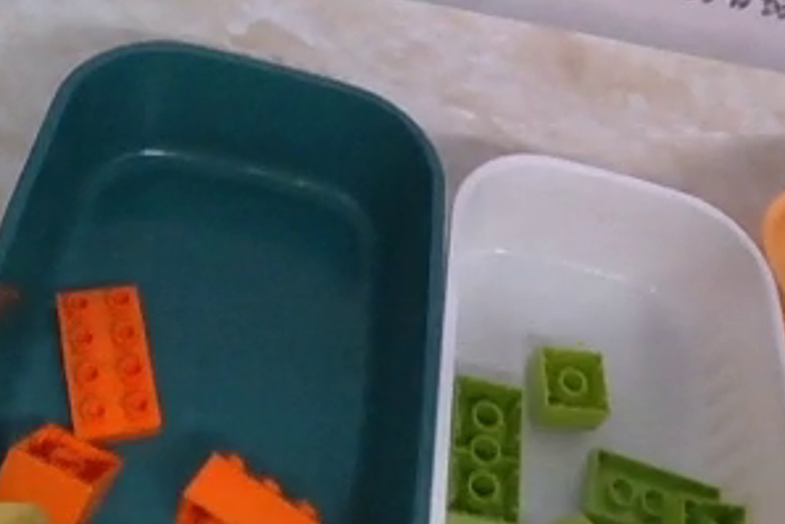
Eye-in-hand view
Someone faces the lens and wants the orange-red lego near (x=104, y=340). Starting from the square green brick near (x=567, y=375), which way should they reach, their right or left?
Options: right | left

right

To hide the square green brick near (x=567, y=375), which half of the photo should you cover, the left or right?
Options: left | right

right

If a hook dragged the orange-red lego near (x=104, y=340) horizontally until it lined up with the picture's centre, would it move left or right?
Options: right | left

right

